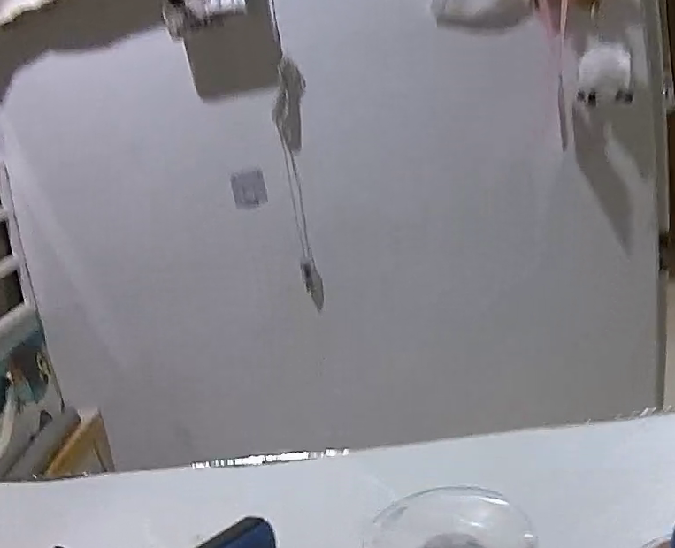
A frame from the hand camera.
- Point to a white table. (Use 'NOT_FOUND' if it's out of view.)
- (555, 464)
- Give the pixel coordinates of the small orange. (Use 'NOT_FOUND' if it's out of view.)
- NOT_FOUND
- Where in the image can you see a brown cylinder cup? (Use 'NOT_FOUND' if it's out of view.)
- NOT_FOUND
